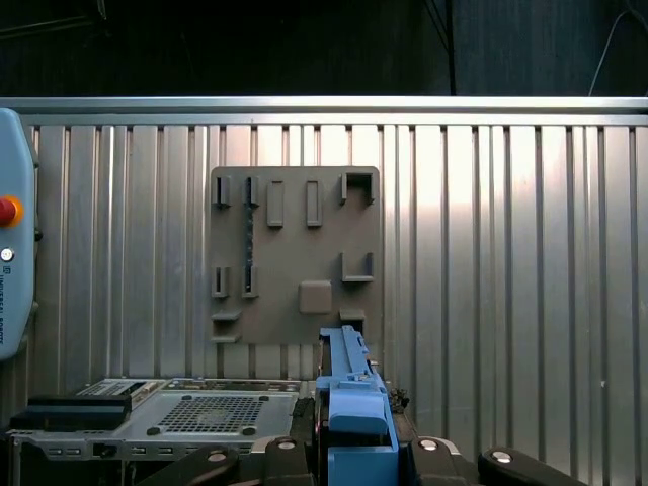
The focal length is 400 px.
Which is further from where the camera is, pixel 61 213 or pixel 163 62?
pixel 163 62

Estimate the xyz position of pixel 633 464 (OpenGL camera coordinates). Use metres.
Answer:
(0.381, -0.267, -0.490)

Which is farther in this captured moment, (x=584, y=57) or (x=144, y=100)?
(x=584, y=57)

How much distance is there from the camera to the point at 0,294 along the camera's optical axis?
17.90 inches

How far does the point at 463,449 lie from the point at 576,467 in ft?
0.469

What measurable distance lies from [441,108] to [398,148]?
0.244 feet

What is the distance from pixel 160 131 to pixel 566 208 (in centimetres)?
52.3

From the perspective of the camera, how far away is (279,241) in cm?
48.7

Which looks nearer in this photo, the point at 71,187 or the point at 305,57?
the point at 71,187

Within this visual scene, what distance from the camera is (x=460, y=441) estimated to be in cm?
48.9

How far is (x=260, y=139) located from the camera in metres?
0.502

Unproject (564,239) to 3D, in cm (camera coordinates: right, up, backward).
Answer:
(30.1, 1.0, -49.8)

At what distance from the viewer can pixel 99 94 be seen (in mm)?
1333

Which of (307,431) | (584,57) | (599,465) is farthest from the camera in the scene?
(584,57)

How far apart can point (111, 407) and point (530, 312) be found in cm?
47.2

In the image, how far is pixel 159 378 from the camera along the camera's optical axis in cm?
49.1

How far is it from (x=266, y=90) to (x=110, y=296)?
3.321 feet

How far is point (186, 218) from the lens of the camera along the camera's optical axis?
1.643 feet

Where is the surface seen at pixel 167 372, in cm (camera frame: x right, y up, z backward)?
(-19.4, -15.4, -49.3)

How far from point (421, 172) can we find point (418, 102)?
88 mm

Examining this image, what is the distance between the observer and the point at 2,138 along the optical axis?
0.460m

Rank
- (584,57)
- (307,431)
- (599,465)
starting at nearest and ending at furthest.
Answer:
(307,431)
(599,465)
(584,57)

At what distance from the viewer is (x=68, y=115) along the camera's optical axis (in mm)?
503
